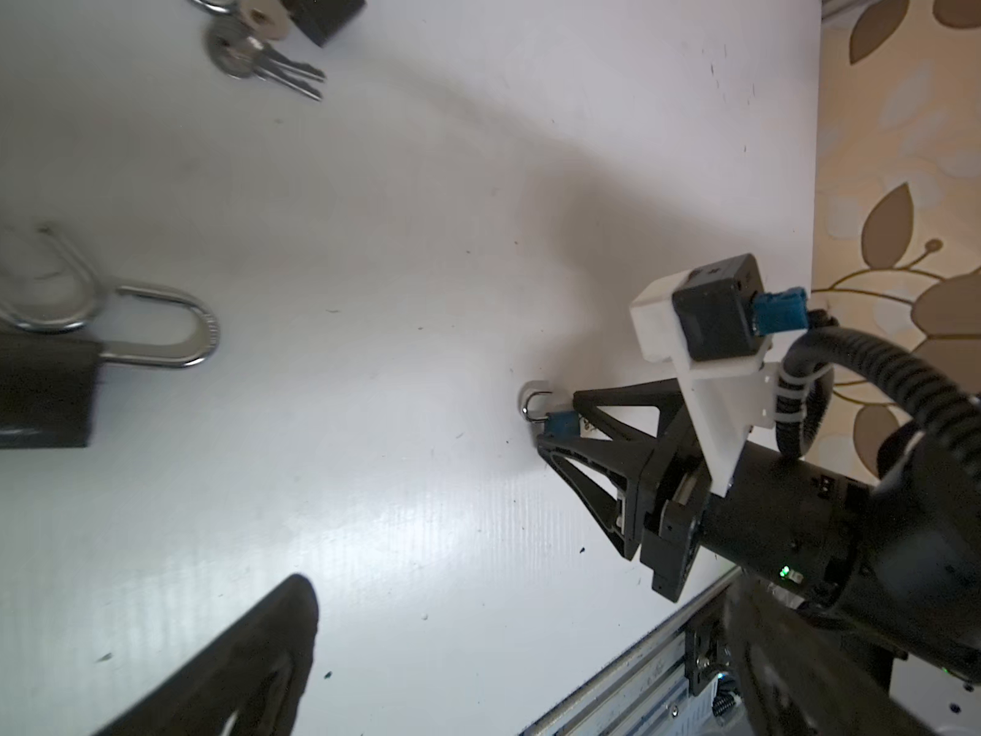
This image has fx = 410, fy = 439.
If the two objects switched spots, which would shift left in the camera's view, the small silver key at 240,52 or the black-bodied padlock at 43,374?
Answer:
The small silver key.
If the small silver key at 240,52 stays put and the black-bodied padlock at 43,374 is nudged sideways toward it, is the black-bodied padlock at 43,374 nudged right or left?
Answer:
Right.
